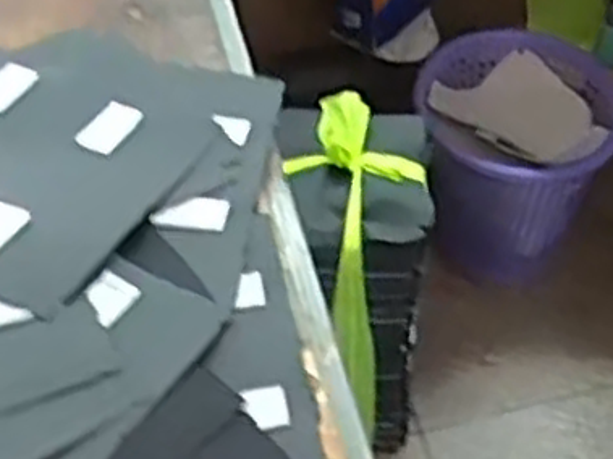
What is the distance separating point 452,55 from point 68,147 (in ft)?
3.175

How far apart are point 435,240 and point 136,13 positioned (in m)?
0.833

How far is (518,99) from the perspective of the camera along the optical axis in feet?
4.608

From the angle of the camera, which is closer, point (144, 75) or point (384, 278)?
point (144, 75)

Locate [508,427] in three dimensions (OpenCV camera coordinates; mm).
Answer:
(272, 266, 1337)

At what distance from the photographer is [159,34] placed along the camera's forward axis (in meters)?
0.682

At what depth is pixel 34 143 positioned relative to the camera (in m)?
0.596

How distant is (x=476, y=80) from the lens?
1482 millimetres

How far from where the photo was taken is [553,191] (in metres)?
1.325

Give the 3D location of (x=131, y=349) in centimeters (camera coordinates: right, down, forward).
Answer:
(-7.8, 5.6, 48.7)

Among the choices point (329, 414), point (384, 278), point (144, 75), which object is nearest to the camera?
point (329, 414)

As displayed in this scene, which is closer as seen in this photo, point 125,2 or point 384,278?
point 125,2

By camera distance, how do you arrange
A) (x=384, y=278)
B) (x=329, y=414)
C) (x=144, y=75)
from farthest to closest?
1. (x=384, y=278)
2. (x=144, y=75)
3. (x=329, y=414)

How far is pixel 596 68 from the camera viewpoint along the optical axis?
144.6 centimetres

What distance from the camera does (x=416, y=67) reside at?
1.560 meters

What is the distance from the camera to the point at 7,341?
1.599 ft

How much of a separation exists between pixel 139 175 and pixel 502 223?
0.901 metres

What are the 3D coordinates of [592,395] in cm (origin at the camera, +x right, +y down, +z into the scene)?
(39.3, 22.8, 135.3)

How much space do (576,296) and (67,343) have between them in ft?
3.592

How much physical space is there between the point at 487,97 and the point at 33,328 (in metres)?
1.022

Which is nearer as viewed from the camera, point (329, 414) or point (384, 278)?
point (329, 414)

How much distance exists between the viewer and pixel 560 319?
4.767 feet

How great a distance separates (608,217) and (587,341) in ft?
0.606
